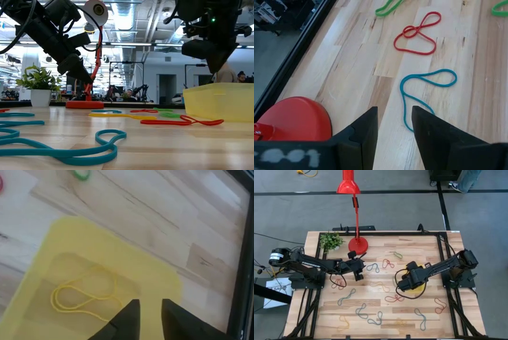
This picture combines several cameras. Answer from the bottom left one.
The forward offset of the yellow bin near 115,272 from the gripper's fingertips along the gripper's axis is 11.7 cm.
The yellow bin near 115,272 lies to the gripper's left.
